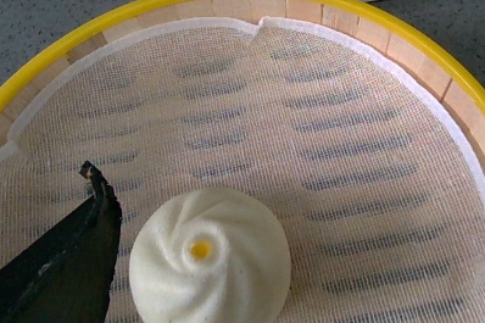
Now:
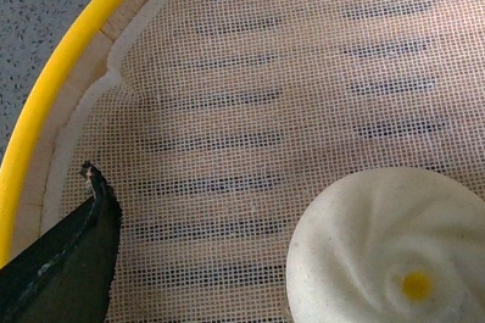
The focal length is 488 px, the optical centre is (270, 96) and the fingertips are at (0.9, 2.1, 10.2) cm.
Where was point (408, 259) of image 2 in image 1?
[196, 234]
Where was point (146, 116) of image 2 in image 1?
[38, 177]
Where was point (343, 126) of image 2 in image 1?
[182, 171]
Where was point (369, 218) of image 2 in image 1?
[178, 216]
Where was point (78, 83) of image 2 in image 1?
out of view
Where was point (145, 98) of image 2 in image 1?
[38, 164]
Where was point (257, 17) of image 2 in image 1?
[123, 102]
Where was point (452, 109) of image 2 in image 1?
[257, 153]
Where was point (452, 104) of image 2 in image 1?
[257, 149]
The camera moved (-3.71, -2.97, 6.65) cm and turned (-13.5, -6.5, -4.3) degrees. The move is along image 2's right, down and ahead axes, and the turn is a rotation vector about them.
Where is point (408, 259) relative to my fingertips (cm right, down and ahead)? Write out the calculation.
Same point in image 1: (196, 234)
Lens distortion: small
Corrected for the turn = (196, 234) rotated by (13.5, 6.5, 4.3) degrees = (248, 111)
Shift in x = 248 - 408 = -160 px
Pixels from centre = 248 - 270 = -22 px
Depth = (focal length × move right - pixels from centre × move ahead) / shift = (488 × (-3.71) - (-22) × 6.65) / (-160) = (-1810.48 - (-146.3)) / (-160) = -1664.18 / (-160) = 10.4 cm
Right of the camera = (x - centre x) × depth / focal length = (408 - 270) × 10.4 / 488 = 2.9 cm
Down from the camera = (y - centre y) × depth / focal length = (259 - 96) × 10.4 / 488 = 3.5 cm
Offset = (right, down, depth) - fingertips = (2.9, 3.5, 10.4) - (0.9, 2.1, 10.2) = (2.0, 1.4, 0.2) cm
Between the fingers? maybe
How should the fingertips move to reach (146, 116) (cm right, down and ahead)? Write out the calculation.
Same point in image 1: (38, 177)
Lens distortion: small
Corrected for the turn = (38, 177) rotated by (13.5, 6.5, 4.3) degrees = (103, 46)
Shift in y = 46 - 116 = -70 px
Pixels from centre = 46 - 96 = -50 px
Depth = (focal length × move down - pixels from centre × move ahead) / shift = (488 × (-2.97) - (-50) × 6.65) / (-70) = (-1449.36 - (-332.5)) / (-70) = -1116.86 / (-70) = 16.0 cm
Right of the camera = (x - centre x) × depth / focal length = (146 - 270) × 16.0 / 488 = -4.1 cm
Down from the camera = (y - centre y) × depth / focal length = (116 - 96) × 16.0 / 488 = 0.7 cm
Offset = (right, down, depth) - fingertips = (-4.1, 0.7, 16.0) - (0.9, 2.1, 10.2) = (-5.0, -1.4, 5.8) cm
Between the fingers? no
